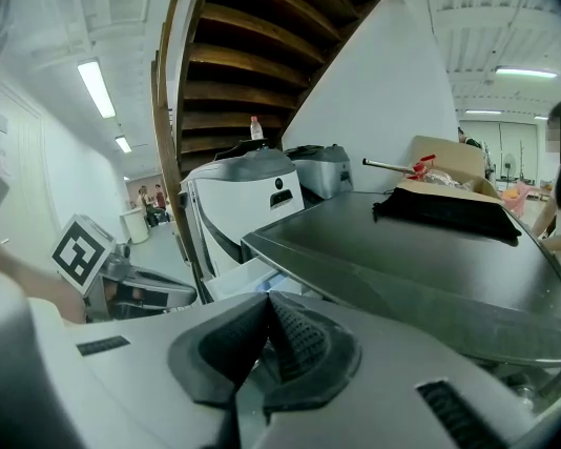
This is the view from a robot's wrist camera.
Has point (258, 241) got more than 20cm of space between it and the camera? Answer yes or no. Yes
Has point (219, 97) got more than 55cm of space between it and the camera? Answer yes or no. Yes
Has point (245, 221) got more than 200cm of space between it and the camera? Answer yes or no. No
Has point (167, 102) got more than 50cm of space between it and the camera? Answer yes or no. Yes
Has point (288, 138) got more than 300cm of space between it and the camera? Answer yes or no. No
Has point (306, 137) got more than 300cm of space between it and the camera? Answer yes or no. No
